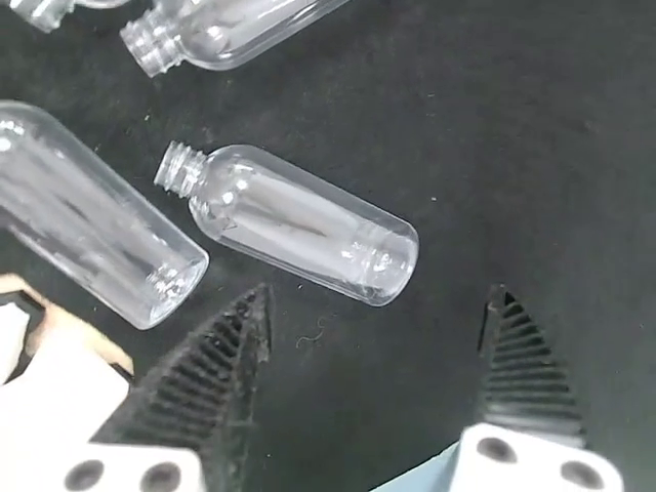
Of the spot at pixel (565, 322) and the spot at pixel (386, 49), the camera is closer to the spot at pixel (386, 49).
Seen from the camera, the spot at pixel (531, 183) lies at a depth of 10 in.
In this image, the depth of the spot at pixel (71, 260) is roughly 7 in.
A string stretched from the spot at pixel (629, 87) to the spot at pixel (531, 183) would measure 3 in.
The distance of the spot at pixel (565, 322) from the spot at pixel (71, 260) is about 10 in.
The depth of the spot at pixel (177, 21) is 7 in.
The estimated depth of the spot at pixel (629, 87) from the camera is 10 in.
